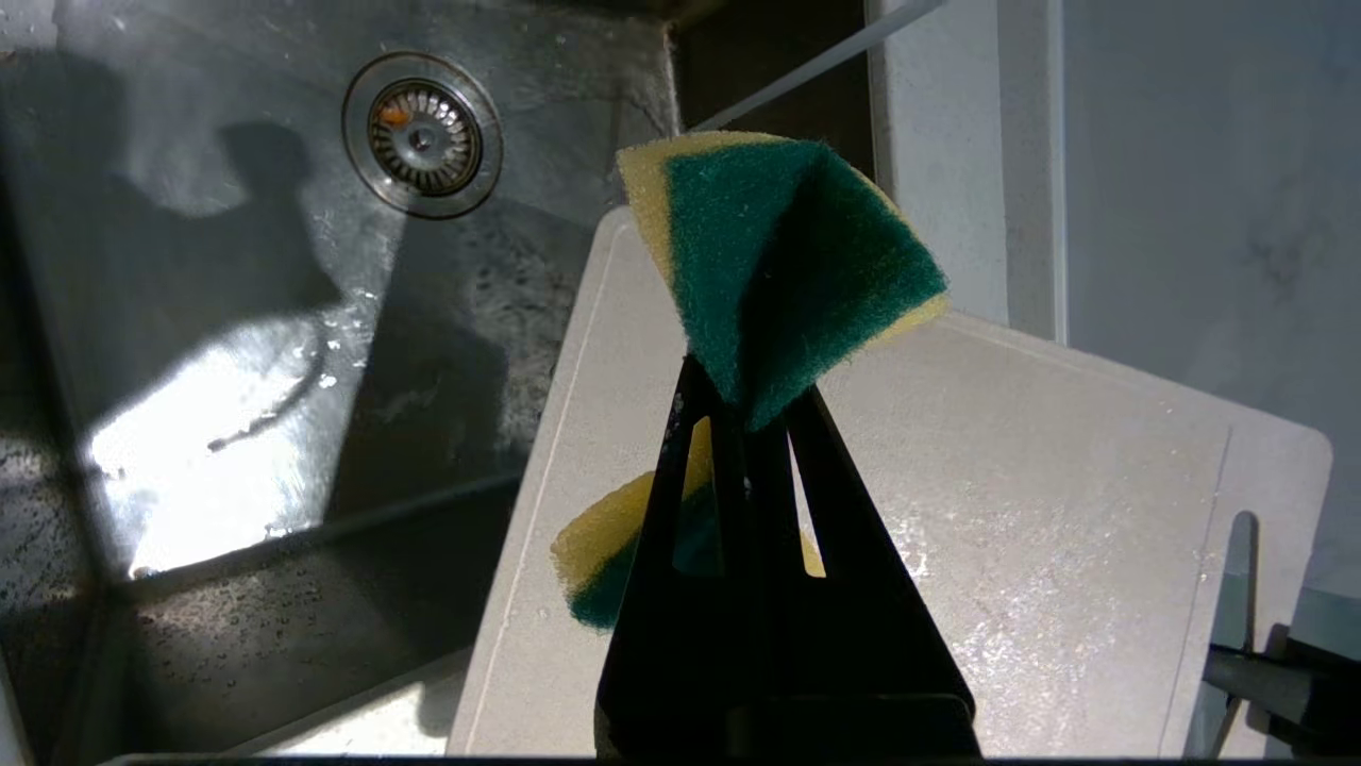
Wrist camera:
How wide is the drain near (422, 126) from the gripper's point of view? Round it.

about 12cm

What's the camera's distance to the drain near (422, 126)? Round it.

about 52cm

